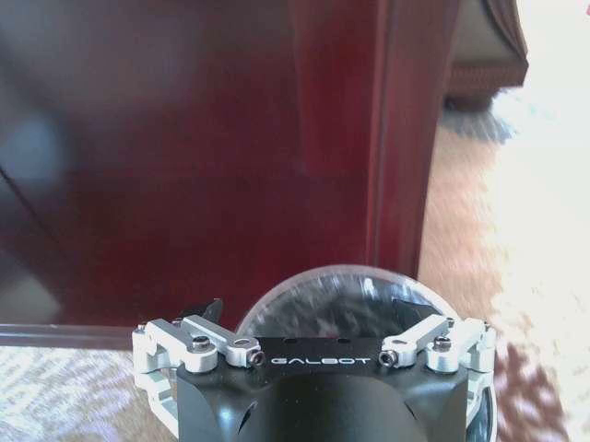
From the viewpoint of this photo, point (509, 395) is 0.527 m away.
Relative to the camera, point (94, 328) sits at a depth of 0.607 m.
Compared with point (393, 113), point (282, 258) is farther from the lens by 0.299 m.
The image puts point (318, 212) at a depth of 0.727 m.
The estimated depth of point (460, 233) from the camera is 0.775 m.
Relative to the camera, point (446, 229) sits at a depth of 0.786 m.
